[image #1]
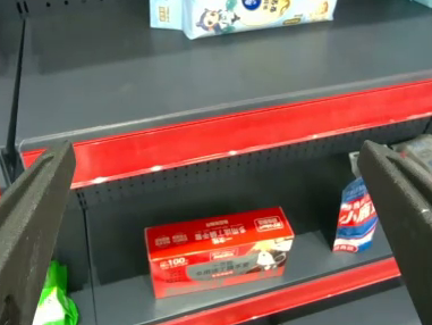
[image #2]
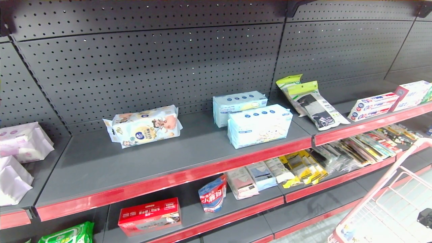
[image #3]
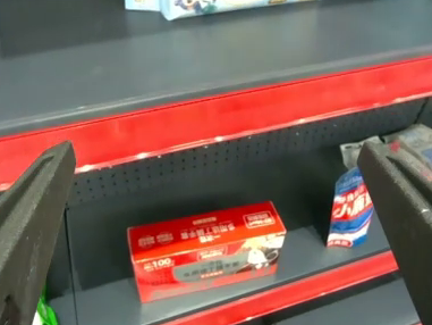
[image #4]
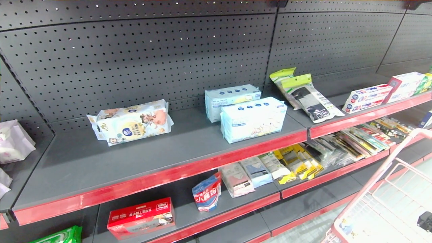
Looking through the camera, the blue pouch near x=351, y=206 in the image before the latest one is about 64.5 cm away.
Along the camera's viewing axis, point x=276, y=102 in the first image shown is 36.9 cm out.
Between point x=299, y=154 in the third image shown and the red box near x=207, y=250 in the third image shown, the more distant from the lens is point x=299, y=154 in the third image shown.
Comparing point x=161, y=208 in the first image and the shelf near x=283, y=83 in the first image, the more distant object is point x=161, y=208 in the first image.
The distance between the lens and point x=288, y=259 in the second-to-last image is 68.7 cm.
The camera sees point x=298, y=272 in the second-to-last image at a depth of 66.8 cm.
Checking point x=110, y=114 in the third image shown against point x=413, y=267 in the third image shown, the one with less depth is point x=413, y=267 in the third image shown.
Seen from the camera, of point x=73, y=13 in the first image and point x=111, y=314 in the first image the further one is point x=111, y=314 in the first image.
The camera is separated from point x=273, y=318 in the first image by 102.5 cm.
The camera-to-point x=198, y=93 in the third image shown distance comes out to 31.2 cm.
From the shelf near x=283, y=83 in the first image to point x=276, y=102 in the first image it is 3.2 cm.
